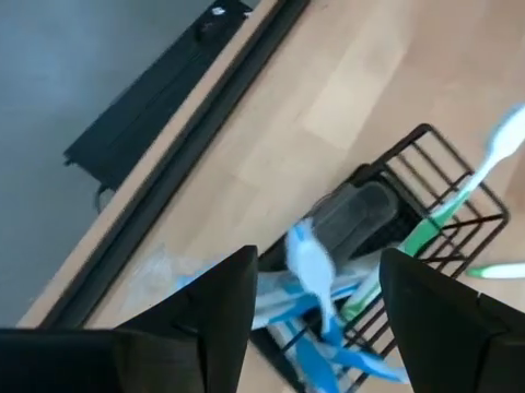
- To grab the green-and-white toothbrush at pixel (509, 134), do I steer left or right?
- Hmm, right.
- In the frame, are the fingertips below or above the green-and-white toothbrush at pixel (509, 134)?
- The fingertips appear below the green-and-white toothbrush at pixel (509, 134) in the frame.
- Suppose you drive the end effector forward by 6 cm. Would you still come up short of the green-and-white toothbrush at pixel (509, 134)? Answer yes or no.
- yes
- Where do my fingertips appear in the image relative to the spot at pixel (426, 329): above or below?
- In the image, the fingertips are above the spot at pixel (426, 329).
